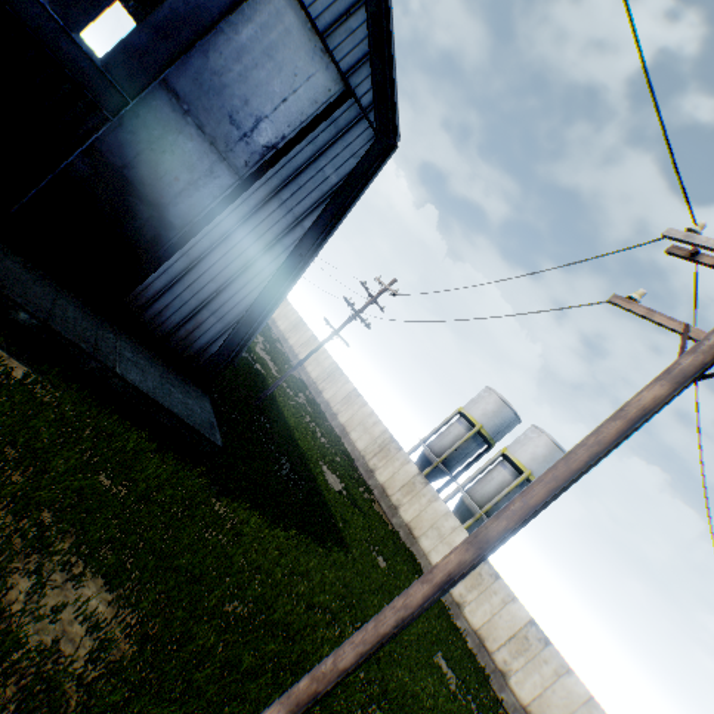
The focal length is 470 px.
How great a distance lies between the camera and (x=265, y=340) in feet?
148

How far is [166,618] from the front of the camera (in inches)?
341

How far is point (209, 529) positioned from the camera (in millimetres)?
12273

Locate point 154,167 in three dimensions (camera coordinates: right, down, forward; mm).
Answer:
(-6015, -5622, 13296)

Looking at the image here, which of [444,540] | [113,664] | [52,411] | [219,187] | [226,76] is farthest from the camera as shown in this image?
[444,540]

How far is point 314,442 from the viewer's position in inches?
1184

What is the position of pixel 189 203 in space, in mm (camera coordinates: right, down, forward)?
(-5249, -4833, 14193)

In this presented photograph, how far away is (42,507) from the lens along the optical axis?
24.9 feet

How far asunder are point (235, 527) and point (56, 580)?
6.51 meters

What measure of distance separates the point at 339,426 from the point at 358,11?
31.6m

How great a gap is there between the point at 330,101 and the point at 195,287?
7.45 meters

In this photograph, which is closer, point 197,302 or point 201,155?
point 201,155

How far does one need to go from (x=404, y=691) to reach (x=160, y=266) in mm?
15099

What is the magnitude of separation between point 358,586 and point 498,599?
42.2ft

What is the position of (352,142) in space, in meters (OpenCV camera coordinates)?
(-0.18, -7.20, 15.46)

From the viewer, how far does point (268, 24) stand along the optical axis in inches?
503

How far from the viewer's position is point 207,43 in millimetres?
12374

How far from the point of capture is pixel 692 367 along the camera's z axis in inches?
179

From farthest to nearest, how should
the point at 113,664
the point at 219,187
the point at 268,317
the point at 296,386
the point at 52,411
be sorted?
1. the point at 296,386
2. the point at 268,317
3. the point at 219,187
4. the point at 52,411
5. the point at 113,664

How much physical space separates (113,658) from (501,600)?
24.1 metres

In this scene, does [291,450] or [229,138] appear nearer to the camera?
[229,138]

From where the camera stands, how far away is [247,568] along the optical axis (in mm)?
11852
